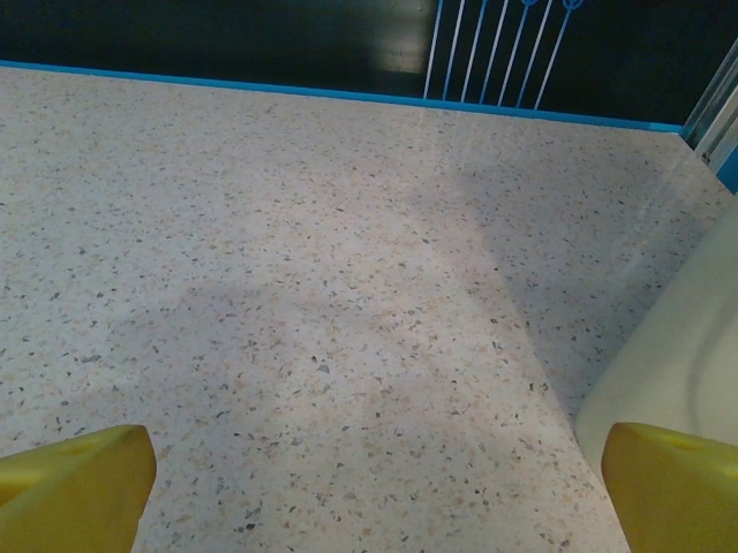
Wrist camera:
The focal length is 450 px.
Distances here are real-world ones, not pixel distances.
Pixel (x=22, y=74) and pixel (x=159, y=507) sit about 40.4 cm from each other.
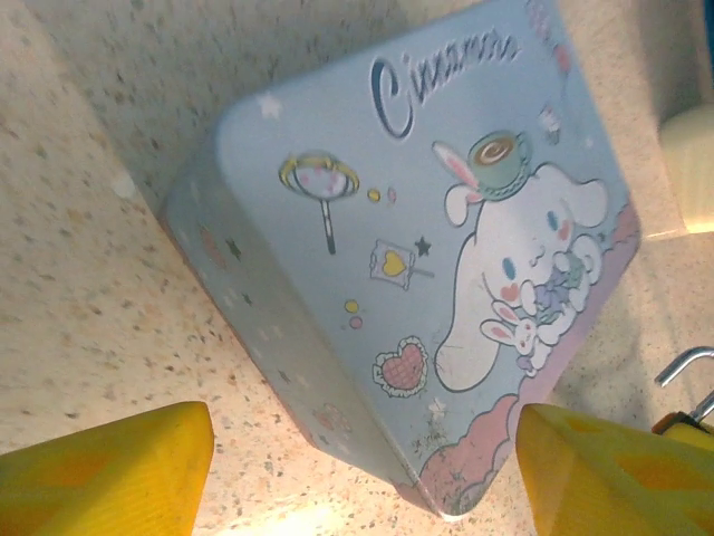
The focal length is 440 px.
Pixel (x=481, y=254) and pixel (x=47, y=362) sit about 14.0 cm from each other.
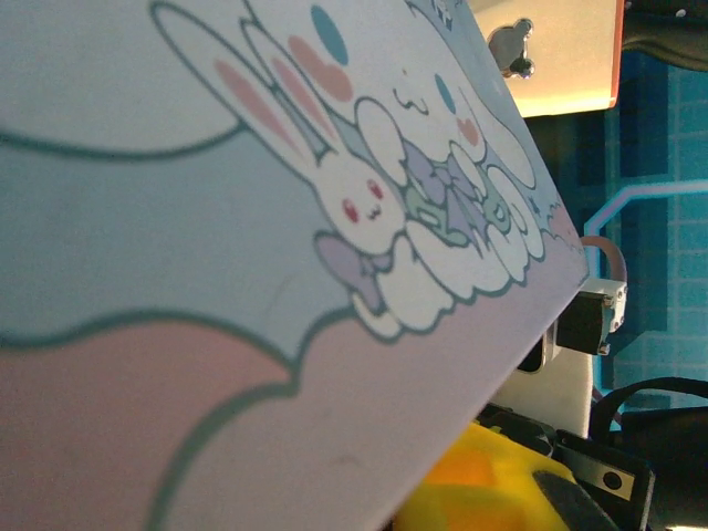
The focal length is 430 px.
Pixel (x=600, y=429) and pixel (x=532, y=431) sit about 7.7 cm from each other.
